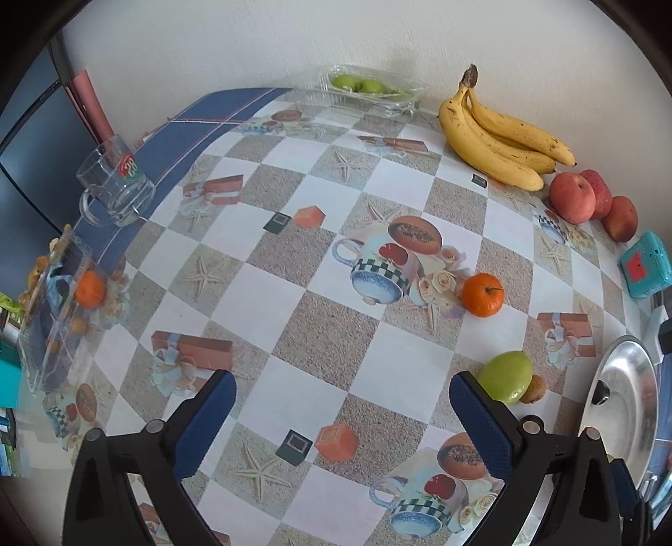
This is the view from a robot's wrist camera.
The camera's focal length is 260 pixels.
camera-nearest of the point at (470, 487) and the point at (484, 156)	the point at (470, 487)
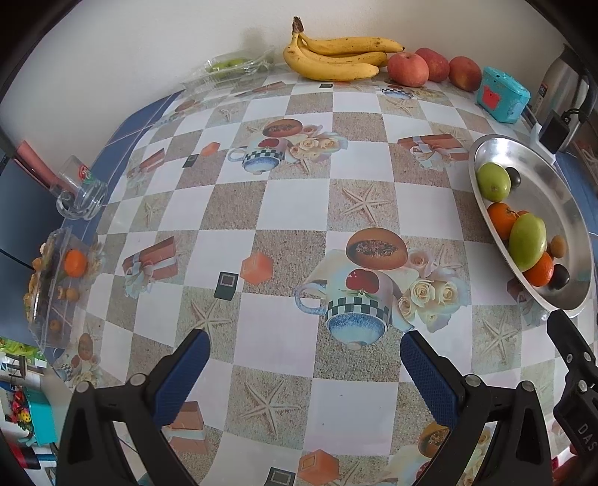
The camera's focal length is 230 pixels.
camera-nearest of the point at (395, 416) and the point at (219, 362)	the point at (395, 416)
